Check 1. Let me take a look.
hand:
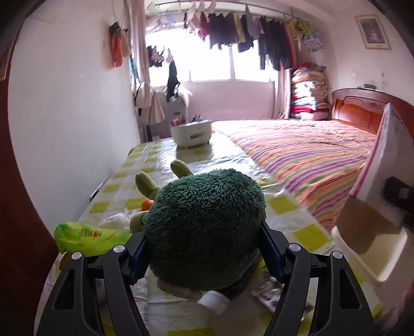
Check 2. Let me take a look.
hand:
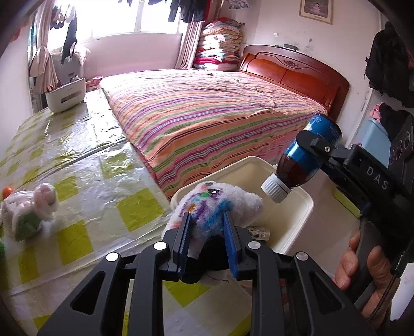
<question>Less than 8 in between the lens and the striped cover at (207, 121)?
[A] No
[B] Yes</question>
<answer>[A]</answer>
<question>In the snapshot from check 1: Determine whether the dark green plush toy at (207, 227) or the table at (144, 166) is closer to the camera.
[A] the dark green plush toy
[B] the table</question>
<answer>[A]</answer>
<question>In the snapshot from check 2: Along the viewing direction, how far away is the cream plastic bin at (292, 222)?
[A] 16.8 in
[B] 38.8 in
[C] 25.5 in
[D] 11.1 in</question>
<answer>[D]</answer>
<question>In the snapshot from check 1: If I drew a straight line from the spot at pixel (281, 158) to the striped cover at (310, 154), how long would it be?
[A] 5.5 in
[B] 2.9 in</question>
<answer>[A]</answer>
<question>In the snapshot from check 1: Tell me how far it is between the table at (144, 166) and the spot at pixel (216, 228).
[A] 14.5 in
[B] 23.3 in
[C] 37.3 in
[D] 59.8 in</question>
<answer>[B]</answer>
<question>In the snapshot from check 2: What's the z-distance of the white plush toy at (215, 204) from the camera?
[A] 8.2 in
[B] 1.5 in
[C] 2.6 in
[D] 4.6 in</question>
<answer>[D]</answer>
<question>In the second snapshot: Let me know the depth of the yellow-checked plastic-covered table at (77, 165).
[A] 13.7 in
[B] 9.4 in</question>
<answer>[B]</answer>
